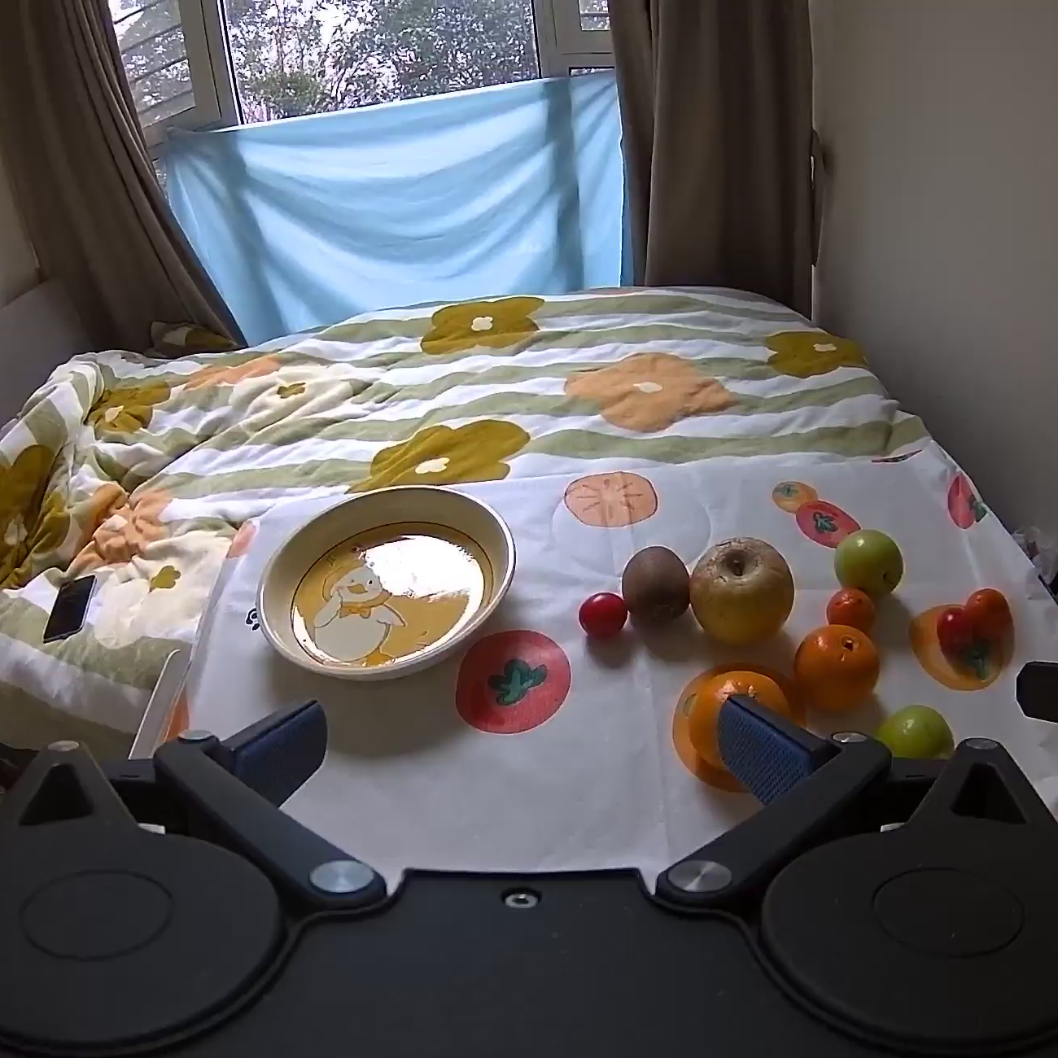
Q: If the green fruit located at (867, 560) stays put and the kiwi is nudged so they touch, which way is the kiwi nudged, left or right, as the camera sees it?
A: Right.
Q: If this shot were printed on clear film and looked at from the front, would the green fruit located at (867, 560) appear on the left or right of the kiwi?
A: Right.
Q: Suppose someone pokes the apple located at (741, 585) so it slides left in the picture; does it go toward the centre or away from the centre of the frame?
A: Toward the centre.
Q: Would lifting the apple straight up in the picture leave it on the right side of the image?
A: Yes.
